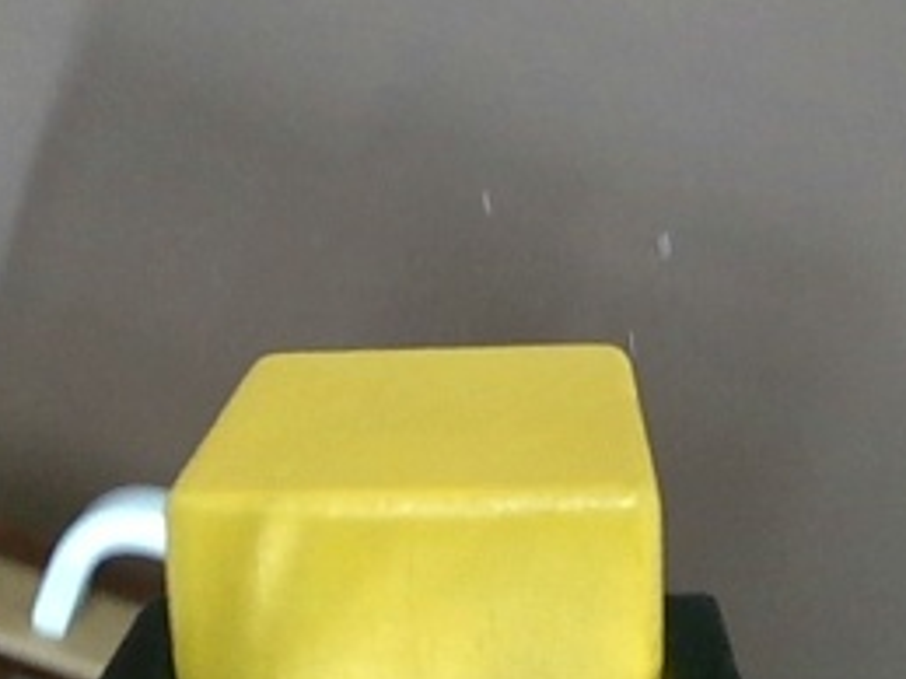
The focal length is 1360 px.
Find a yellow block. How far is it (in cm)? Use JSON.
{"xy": [414, 537], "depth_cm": 13.1}
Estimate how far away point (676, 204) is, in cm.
40.9
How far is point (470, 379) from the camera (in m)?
0.17
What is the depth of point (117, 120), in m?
0.40
